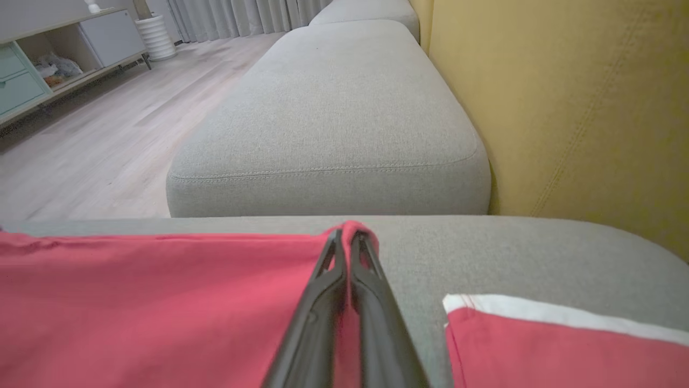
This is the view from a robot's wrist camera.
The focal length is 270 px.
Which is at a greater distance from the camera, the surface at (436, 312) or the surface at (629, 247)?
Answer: The surface at (629, 247)
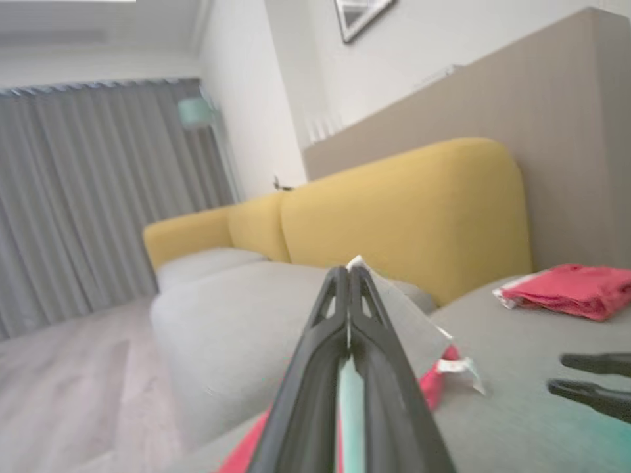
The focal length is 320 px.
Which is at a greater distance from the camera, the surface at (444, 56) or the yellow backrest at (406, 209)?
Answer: The surface at (444, 56)
